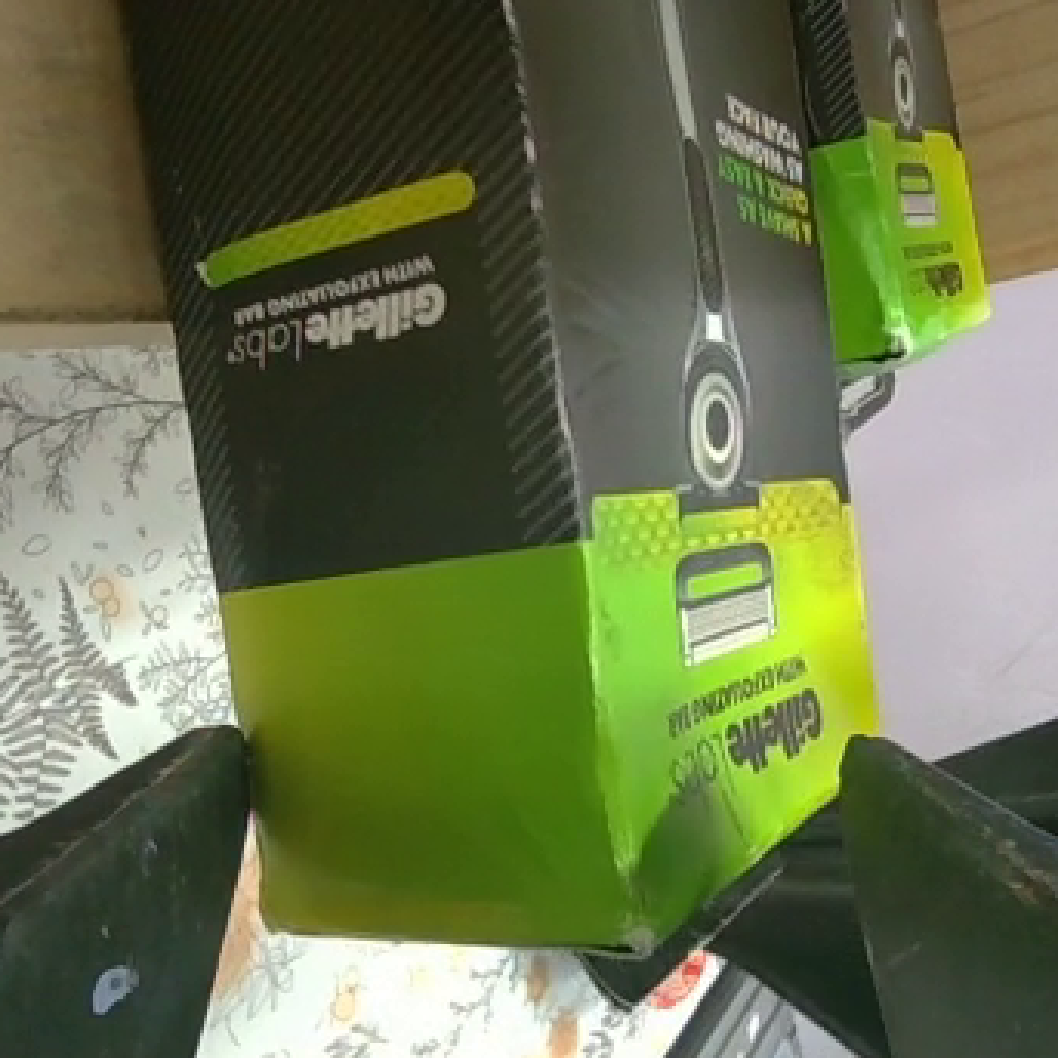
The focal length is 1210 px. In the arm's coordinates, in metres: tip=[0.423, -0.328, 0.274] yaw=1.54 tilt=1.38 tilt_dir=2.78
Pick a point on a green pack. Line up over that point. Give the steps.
Green pack: at (470, 118)
Going straight down, the gripper lands at: (541, 762)
Gap right in the image ≈ -0.044 m
Gap up in the image ≈ 0.057 m
Image right, in the arm's axes = (cos(yaw), sin(yaw)) = (cos(1.54), sin(1.54)) = (0.031, 1.000)
Image up, in the arm's axes = (-sin(yaw), cos(yaw)) = (-1.000, 0.031)
Move = gap right × image right + gap up × image up = -0.044 × (0.031, 1.000) + 0.057 × (-1.000, 0.031) = (-0.058, -0.042) m
Goal = tip + move = (0.423, -0.328) + (-0.058, -0.042) = (0.365, -0.370) m
Distance to move = √((-0.058)² + (-0.042)²) = 0.072 m
Lined up before the move (within 0.02 m)? 0.072 ≥ 0.02, so no
